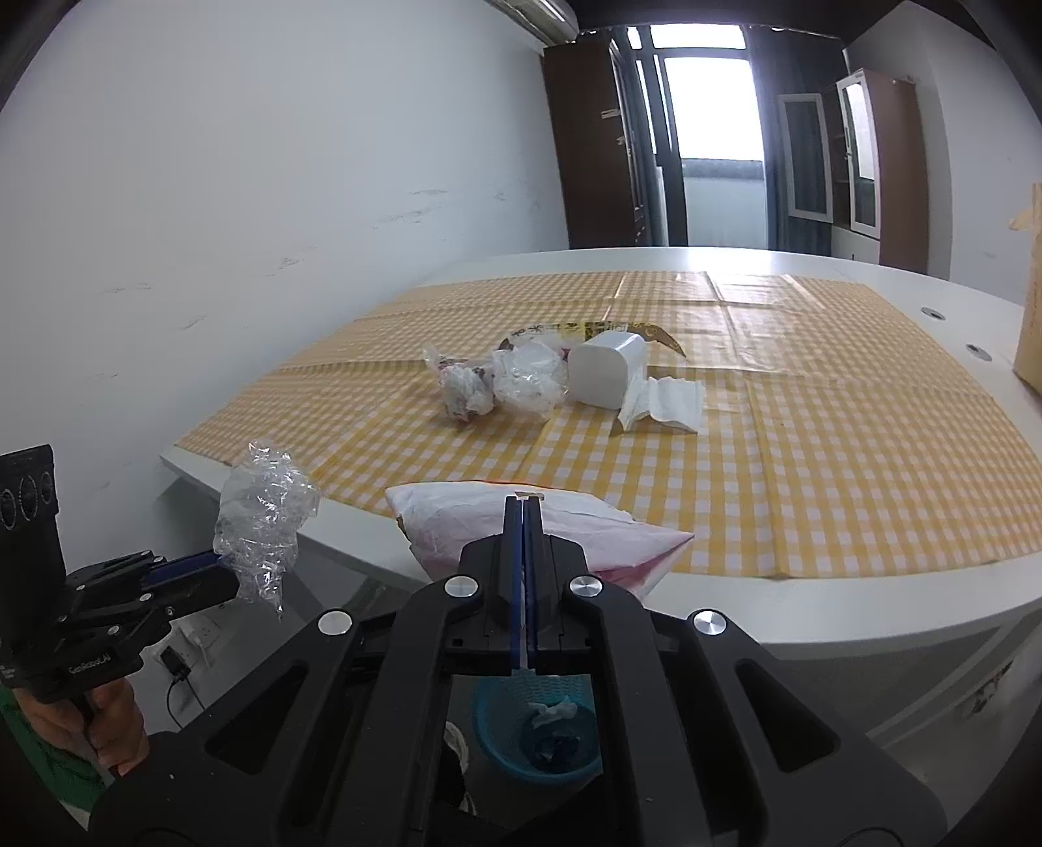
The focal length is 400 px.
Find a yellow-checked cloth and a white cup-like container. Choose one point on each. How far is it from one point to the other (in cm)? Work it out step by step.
Yellow-checked cloth: pixel (848, 448), depth ≈ 25.4 cm
White cup-like container: pixel (602, 365), depth ≈ 35.5 cm
Offset in the image plane ≈ 21.7 cm
Depth offset = 35.5 − 25.4 = 10.1 cm
Distance = √(offset in the image plane² + depth offset²) = √(21.7² + 10.1²) = 23.9 cm
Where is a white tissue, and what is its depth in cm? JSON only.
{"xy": [671, 401], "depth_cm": 33.7}
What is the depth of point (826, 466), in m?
0.245
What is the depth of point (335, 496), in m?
0.322
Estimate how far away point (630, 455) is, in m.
0.309
